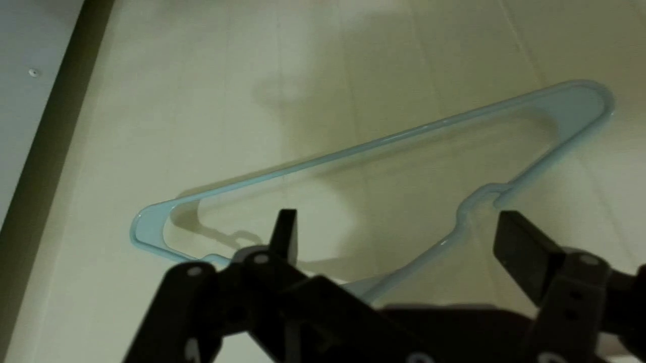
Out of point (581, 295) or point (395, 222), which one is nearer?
point (581, 295)

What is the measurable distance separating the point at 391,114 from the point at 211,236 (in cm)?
22.9

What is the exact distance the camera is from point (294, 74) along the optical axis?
1.458ft

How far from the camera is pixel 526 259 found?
0.135 m

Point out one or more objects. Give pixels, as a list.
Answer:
- hanger (363, 147)

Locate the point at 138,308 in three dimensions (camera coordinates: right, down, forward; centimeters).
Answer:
(-20.4, 13.8, 40.5)

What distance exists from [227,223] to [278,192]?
0.067 m

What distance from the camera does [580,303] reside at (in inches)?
3.46

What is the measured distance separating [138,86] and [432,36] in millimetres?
458

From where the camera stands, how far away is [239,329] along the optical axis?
11.5 centimetres

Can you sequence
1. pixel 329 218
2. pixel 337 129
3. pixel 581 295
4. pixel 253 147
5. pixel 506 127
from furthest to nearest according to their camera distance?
pixel 253 147
pixel 337 129
pixel 329 218
pixel 506 127
pixel 581 295

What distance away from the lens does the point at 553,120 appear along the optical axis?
29.6cm

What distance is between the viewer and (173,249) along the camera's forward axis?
41.6 cm

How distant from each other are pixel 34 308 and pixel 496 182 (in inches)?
22.28

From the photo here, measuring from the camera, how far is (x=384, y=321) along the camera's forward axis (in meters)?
0.079

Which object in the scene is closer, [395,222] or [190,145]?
[395,222]

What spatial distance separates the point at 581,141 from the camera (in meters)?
0.281

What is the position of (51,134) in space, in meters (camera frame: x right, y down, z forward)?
(-0.475, -0.085, 0.643)
